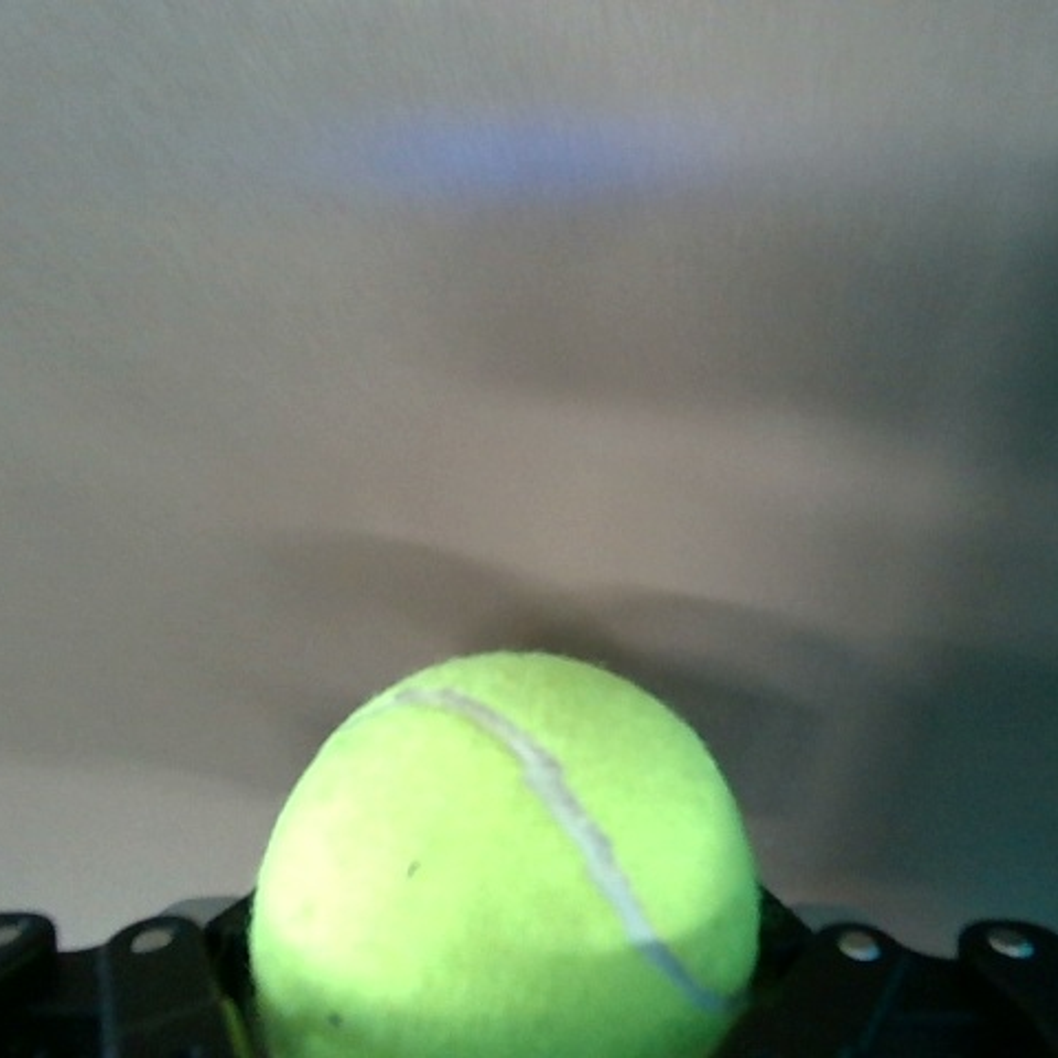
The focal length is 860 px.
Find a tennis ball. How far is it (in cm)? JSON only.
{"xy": [505, 871], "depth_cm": 9.5}
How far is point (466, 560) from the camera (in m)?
0.140
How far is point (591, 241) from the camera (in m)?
0.115
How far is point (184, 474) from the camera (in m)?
0.136
